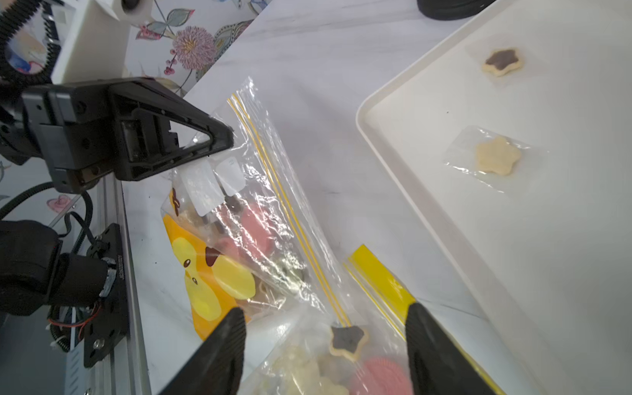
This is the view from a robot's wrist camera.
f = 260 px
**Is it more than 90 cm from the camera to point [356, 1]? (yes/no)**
no

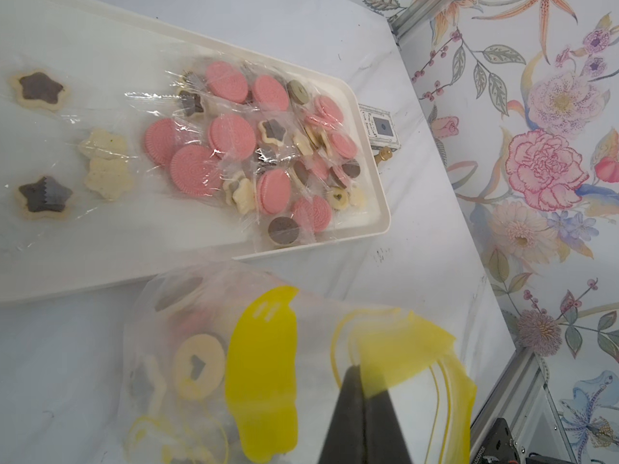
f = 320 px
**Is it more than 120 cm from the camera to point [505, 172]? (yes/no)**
no

